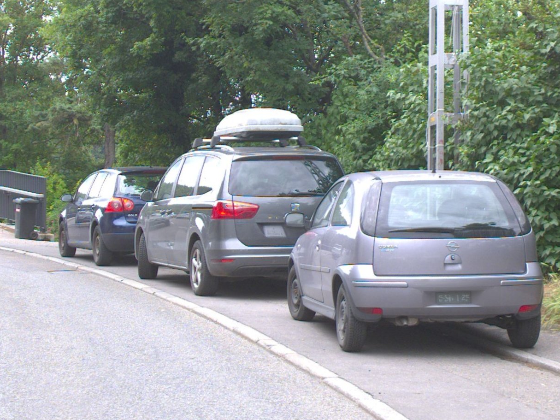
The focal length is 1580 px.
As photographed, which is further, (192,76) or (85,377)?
(192,76)

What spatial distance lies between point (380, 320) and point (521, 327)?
1.28m

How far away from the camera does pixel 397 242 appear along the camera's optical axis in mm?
12215

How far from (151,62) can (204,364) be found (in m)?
19.3

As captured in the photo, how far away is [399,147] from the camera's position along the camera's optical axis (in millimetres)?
18149

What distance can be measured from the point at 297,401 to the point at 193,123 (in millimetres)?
19199

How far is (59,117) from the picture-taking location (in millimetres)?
48751

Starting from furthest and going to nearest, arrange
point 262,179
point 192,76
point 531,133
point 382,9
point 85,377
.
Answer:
point 192,76, point 382,9, point 262,179, point 531,133, point 85,377

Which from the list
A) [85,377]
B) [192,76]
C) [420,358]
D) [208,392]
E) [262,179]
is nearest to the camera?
[208,392]

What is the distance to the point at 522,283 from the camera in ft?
40.2

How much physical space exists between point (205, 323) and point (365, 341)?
335 centimetres

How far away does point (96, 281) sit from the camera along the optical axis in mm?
21094

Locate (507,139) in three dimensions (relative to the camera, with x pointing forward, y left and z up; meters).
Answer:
(16.11, -2.32, 0.72)

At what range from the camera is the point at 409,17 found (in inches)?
824

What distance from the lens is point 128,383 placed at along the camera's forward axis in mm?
11267

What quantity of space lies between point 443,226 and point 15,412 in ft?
12.9

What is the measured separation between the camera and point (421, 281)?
12066 millimetres

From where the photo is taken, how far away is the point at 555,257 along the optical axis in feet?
50.1

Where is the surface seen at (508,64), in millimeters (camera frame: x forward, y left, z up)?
(16432, -2374, 1499)

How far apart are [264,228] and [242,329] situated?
127 inches

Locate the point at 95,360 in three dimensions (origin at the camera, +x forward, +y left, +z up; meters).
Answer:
(12.47, 1.46, -1.18)

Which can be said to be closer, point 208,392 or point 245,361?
point 208,392

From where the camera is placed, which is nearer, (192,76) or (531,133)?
(531,133)
